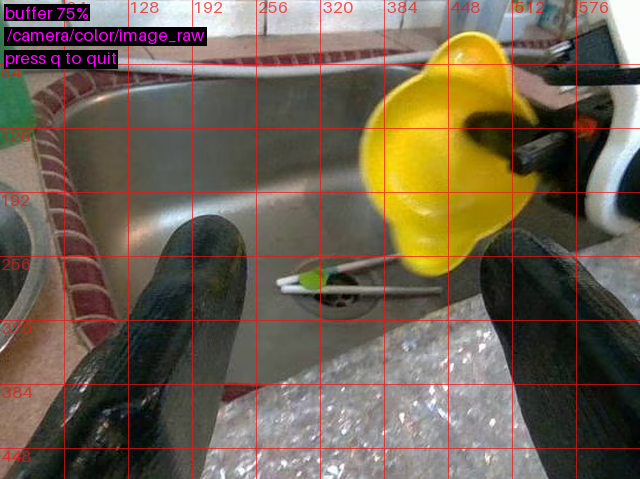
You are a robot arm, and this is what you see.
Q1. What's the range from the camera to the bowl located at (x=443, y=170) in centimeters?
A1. Estimated at 29.5 centimeters.

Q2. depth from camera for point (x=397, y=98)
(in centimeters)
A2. Its depth is about 27.9 centimeters.

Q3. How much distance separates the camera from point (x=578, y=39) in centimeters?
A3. The camera is 19.5 centimeters from point (x=578, y=39).

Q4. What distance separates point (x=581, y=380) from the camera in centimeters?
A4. I'd say 6.7 centimeters.

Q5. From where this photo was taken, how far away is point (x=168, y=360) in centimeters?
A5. Around 6.2 centimeters.

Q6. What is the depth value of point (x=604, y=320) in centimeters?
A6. Looks like 6.8 centimeters.

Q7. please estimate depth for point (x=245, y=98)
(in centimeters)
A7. 44.6 centimeters or so.

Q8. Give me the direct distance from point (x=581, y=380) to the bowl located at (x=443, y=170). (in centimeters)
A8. Looks like 24.1 centimeters.

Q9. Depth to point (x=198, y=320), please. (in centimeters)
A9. Estimated at 7.0 centimeters.

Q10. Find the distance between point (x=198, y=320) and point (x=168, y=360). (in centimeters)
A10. Somewhere around 0.9 centimeters.

